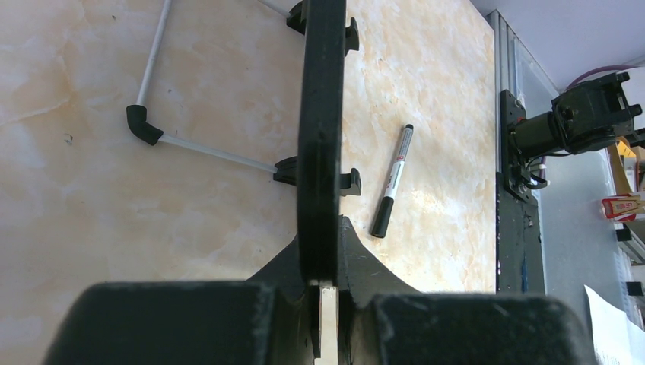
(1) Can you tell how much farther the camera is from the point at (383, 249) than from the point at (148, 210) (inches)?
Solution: 4.3
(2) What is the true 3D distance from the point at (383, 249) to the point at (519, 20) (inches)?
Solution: 25.5
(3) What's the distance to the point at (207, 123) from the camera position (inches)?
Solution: 9.0
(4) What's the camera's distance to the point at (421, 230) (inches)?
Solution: 13.5
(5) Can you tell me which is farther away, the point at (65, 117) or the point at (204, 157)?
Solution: point at (204, 157)
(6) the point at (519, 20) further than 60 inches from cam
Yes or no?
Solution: no
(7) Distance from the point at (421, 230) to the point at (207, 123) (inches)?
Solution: 9.2
